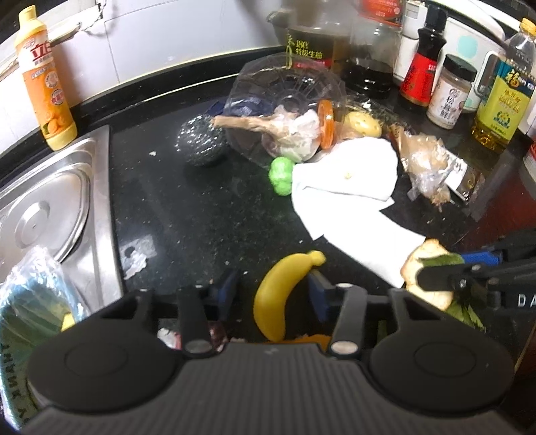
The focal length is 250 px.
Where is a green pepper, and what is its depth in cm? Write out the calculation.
Pixel: (280, 174)
Endpoints: (278, 194), (283, 156)
Size in pixels = sqrt((283 - 278)**2 + (194 - 156)**2) = 38 px
Actual size ~ 3.2 cm
Depth = focal length * actual size / size in pixels = 250 * 3.2 / 38 = 21.1 cm
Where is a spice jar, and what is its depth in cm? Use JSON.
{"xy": [458, 74], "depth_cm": 24.3}
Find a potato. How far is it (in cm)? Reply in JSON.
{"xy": [360, 121], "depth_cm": 25.5}
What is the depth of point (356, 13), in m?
0.275
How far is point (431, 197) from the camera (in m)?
0.197
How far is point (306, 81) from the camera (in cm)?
19.2
